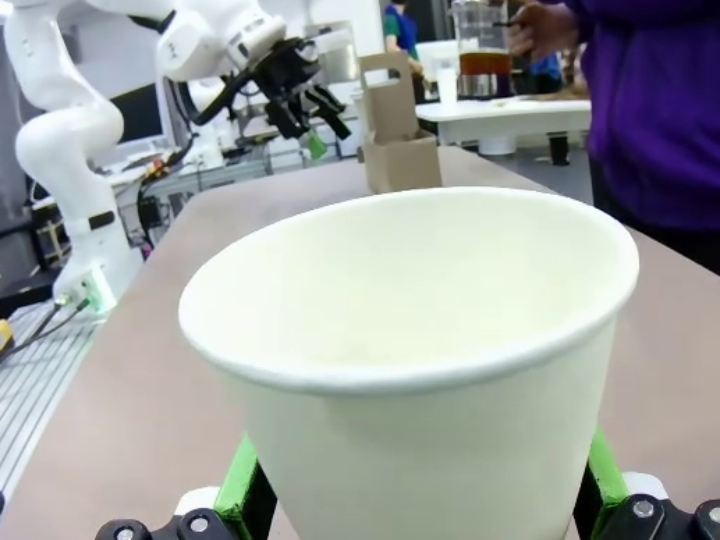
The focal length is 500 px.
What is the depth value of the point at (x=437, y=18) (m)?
6.007 meters or so.
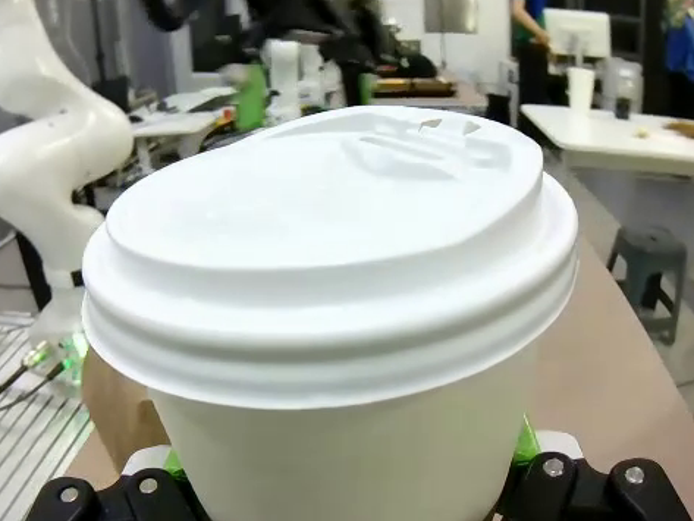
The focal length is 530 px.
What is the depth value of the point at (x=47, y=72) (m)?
0.596 meters or so.
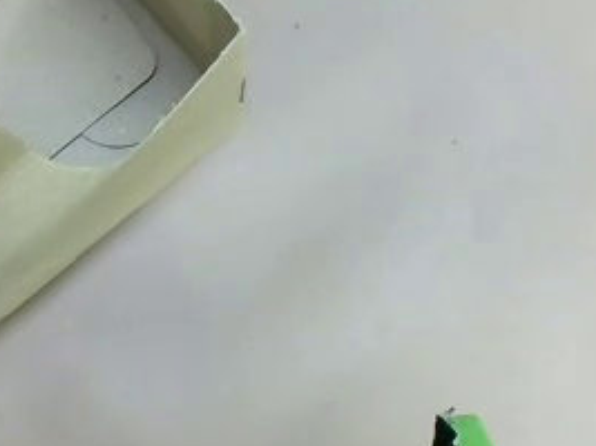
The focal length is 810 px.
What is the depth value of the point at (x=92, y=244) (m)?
0.236 meters or so.
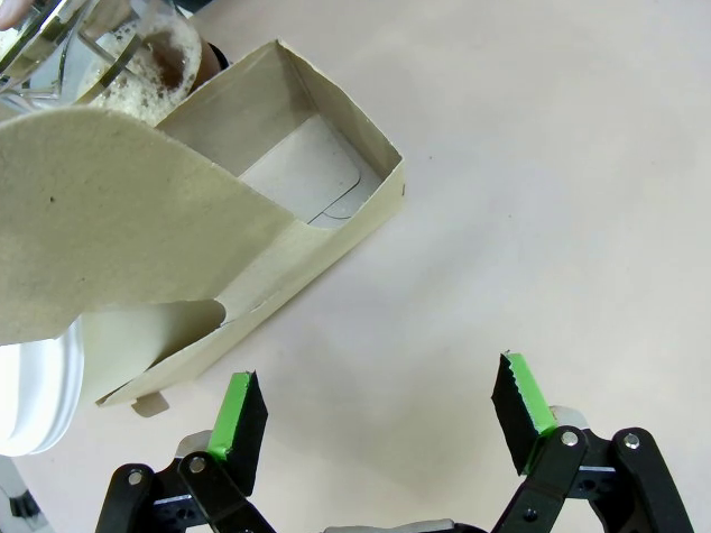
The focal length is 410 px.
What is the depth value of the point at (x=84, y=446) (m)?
0.265 meters or so.
